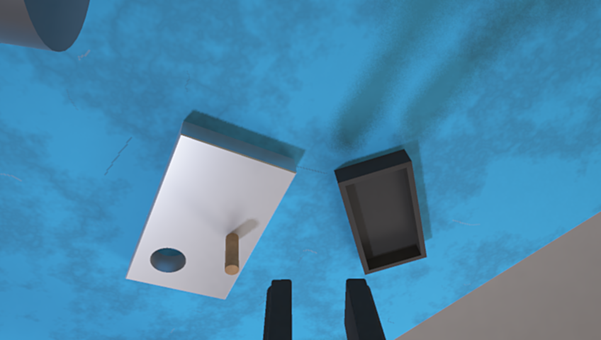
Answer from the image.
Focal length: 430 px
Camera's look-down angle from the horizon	55°
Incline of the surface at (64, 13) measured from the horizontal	90°
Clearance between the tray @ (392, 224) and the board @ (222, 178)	2.1 cm
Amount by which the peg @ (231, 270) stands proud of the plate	2.1 cm
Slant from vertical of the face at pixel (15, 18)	56°
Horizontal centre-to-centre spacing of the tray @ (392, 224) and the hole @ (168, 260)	11.0 cm
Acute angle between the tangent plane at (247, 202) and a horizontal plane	0°
